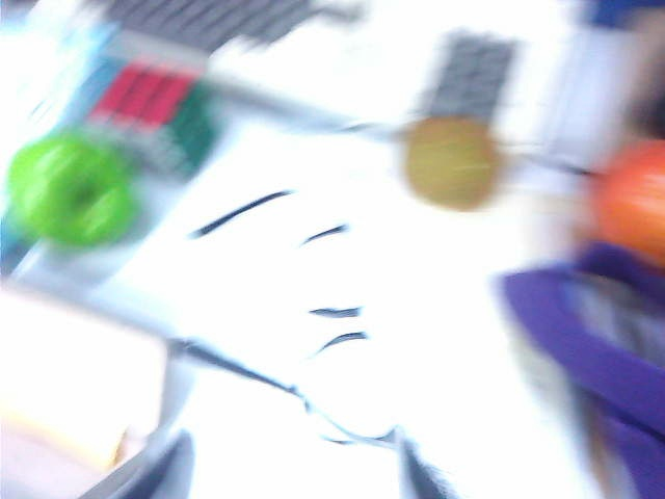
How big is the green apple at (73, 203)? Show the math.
True span: about 7.1 cm
Endpoints: (61, 133), (81, 246)
Span in the image = sqrt((81 - 61)^2 + (246 - 133)^2) = 115 px
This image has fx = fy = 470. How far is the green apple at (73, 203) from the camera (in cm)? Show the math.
Depth = focal length * true span / span in the image = 470 * 7.1 / 115 = 29.0 cm
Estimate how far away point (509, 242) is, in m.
0.308
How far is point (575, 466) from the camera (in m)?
0.246
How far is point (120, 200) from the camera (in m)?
0.309
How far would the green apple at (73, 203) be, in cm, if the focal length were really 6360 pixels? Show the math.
Depth = focal length * true span / span in the image = 6360 * 7.1 / 115 = 392.7 cm
